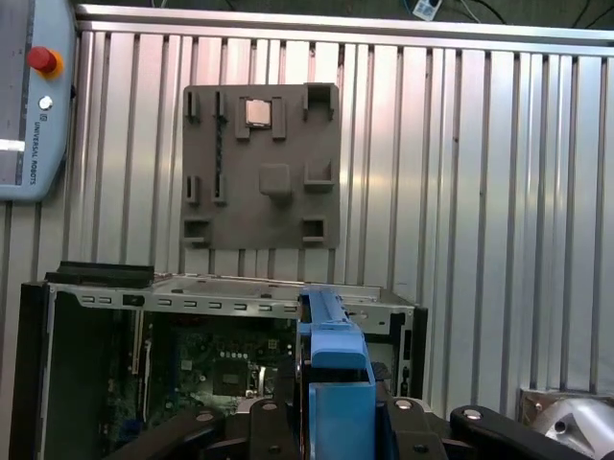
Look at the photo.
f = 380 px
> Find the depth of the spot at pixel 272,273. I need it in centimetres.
50.9 centimetres
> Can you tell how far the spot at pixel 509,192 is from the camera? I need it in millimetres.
513 millimetres
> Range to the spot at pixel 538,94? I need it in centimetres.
51.6 centimetres
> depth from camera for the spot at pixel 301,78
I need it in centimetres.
51.6 centimetres
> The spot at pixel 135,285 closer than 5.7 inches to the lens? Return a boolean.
False
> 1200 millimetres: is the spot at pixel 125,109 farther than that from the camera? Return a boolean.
False
